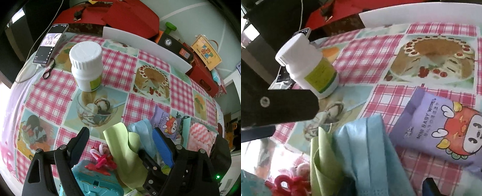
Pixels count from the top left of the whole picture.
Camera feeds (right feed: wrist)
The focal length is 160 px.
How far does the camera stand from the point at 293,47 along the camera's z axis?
0.609ft

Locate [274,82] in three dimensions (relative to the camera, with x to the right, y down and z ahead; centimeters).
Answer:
(-26.2, -6.2, 43.0)

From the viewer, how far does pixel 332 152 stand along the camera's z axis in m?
0.120

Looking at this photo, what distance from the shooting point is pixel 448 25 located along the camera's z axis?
0.235 metres

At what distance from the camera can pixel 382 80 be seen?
210 mm

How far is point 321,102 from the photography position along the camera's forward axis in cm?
25.0

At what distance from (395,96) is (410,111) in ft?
0.151

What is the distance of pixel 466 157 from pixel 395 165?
0.057 meters

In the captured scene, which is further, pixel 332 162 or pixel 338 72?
pixel 338 72

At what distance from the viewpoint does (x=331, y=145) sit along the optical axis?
0.421 feet

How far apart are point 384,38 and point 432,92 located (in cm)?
16.3

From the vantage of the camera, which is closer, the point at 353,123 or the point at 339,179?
the point at 339,179

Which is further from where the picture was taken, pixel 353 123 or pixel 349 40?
pixel 349 40

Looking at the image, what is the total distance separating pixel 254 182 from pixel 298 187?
0.151ft

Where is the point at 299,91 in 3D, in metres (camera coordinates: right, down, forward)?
(-0.036, -0.005, 0.089)

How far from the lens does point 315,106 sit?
9.6 centimetres

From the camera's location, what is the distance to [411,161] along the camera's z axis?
123 mm

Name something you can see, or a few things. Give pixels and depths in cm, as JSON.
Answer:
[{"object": "blue face mask", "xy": [374, 161], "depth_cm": 10.7}]
